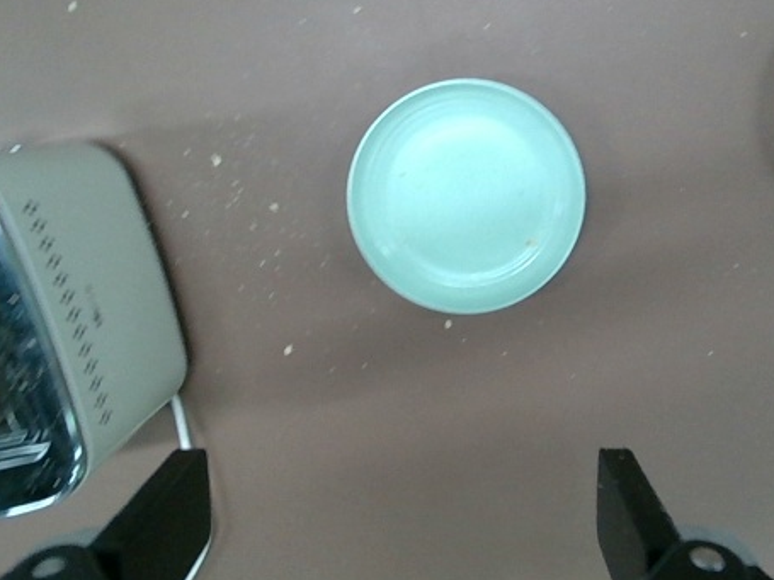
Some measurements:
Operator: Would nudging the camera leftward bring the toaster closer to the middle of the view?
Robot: Yes
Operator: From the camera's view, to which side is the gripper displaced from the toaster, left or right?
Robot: Right
